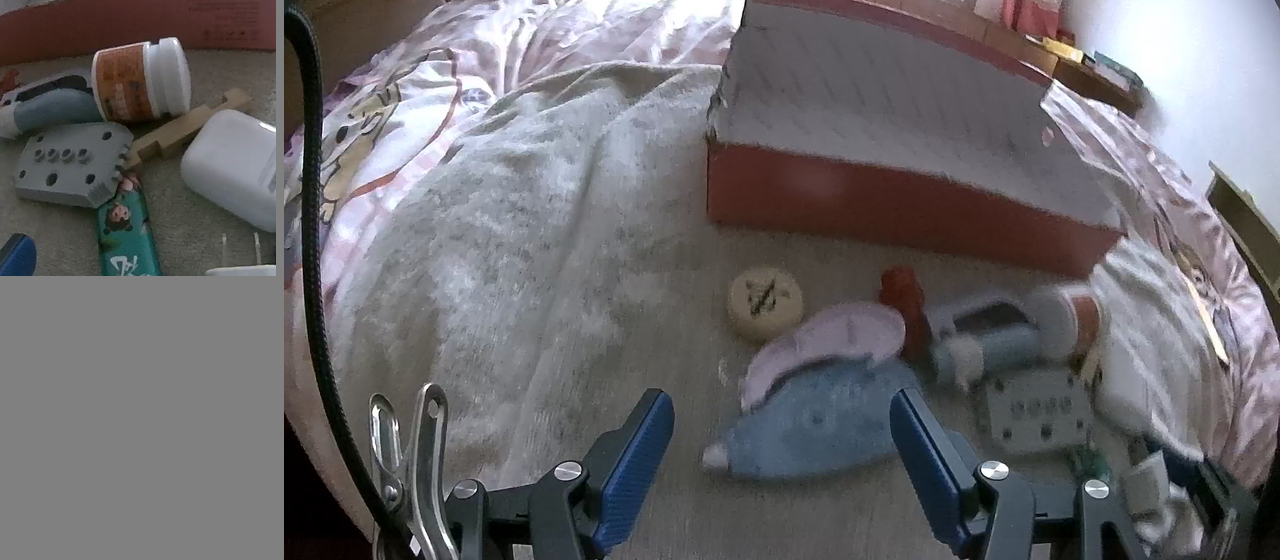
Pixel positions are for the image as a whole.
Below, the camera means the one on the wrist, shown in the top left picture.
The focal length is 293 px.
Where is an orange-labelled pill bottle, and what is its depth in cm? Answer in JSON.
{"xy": [142, 80], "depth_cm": 12.9}
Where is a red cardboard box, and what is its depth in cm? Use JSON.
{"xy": [242, 14], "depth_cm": 15.5}
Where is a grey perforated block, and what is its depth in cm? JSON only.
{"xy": [68, 168], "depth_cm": 13.1}
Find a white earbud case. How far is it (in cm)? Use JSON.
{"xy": [250, 168], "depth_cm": 10.9}
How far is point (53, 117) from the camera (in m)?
0.15
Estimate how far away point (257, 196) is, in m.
0.10
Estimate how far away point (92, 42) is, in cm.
19.4
